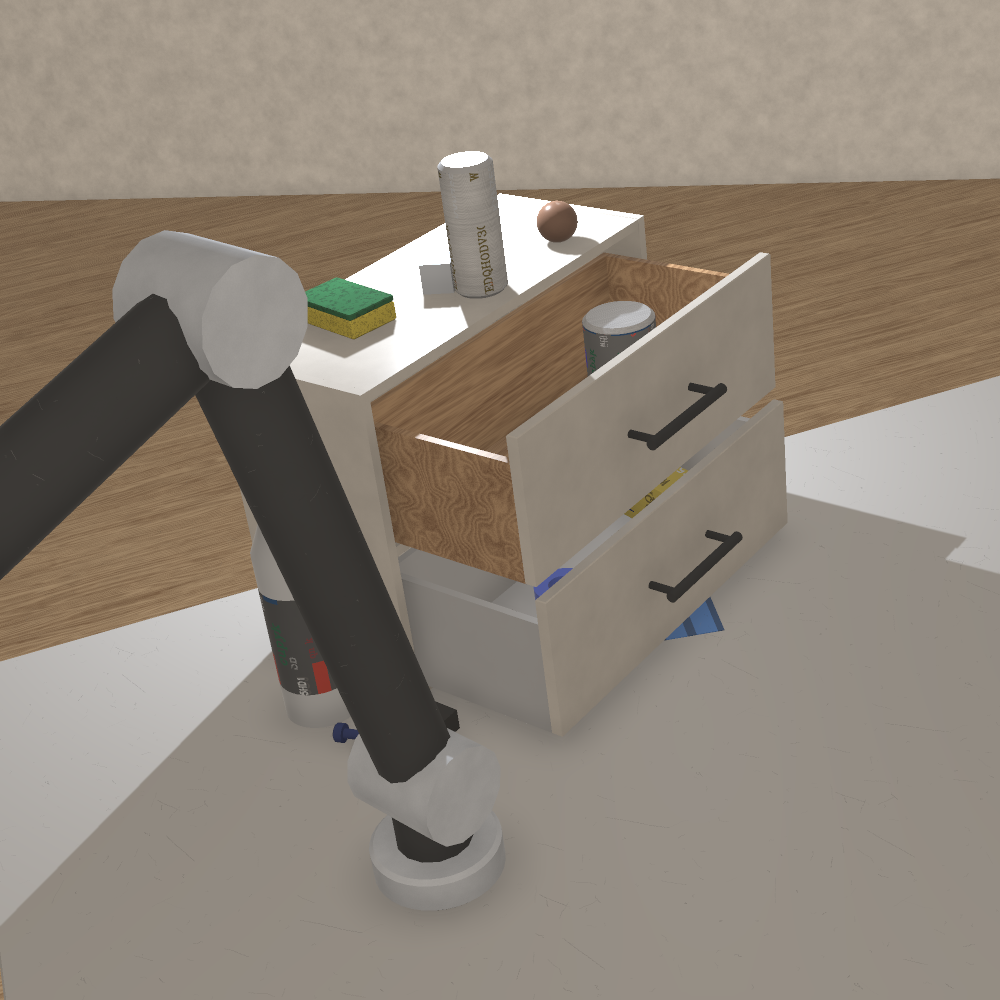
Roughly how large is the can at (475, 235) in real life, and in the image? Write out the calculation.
Real size ≈ 14.0 cm
Opposite edges: (463, 152), (484, 297)
Size in the image = √((484 - 463)² + (297 - 152)²) = 147 px
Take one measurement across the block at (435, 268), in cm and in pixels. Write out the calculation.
Real size ≈ 4.1 cm
Opposite edges: (433, 253), (439, 293)
Size in the image = √((439 - 433)² + (293 - 253)²) = 40 px
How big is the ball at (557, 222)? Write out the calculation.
Real size ≈ 4.2 cm
Opposite edges: (557, 201), (557, 242)
Size in the image = 242 - 201 = 41 px
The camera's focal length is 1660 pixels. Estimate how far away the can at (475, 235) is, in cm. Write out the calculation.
Distance = focal length × real size / size in the image = 1660 × 14.0 / 147 = 158.1 cm
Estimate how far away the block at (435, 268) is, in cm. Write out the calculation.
Distance = focal length × real size / size in the image = 1660 × 4.1 / 40 = 170.1 cm
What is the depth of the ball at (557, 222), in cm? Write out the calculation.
Distance = focal length × real size / size in the image = 1660 × 4.2 / 41 = 170.0 cm
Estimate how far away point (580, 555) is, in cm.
181.2
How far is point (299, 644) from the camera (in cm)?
157.3
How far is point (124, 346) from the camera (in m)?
1.029
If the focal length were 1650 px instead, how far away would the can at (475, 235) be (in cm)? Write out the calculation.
Distance = focal length × real size / size in the image = 1650 × 14.0 / 147 = 157.1 cm
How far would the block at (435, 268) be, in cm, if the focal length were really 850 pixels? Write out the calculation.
Distance = focal length × real size / size in the image = 850 × 4.1 / 40 = 87.1 cm
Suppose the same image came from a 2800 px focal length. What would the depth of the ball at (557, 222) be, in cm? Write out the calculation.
Distance = focal length × real size / size in the image = 2800 × 4.2 / 41 = 286.8 cm
